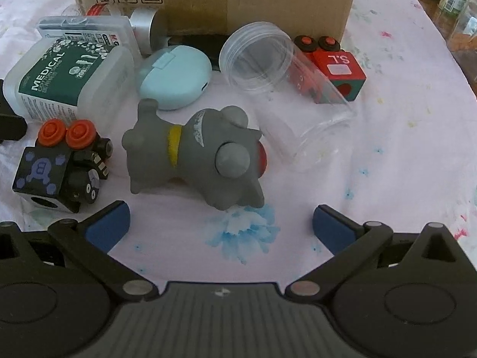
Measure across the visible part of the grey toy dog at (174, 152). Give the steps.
True size ≈ 7.3 cm
Endpoints: (122, 147), (265, 161)
Size in pixels = √((265 - 122)² + (161 - 147)²) = 144 px
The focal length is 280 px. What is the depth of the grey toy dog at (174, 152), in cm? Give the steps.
Distance = focal length × true size / size in pixels = 280 × 7.3 / 144 = 14.2 cm
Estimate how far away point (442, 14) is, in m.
0.349
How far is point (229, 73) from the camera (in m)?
0.180
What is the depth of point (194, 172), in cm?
13.3
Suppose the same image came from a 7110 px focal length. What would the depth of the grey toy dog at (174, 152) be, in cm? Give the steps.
Distance = focal length × true size / size in pixels = 7110 × 7.3 / 144 = 360.4 cm
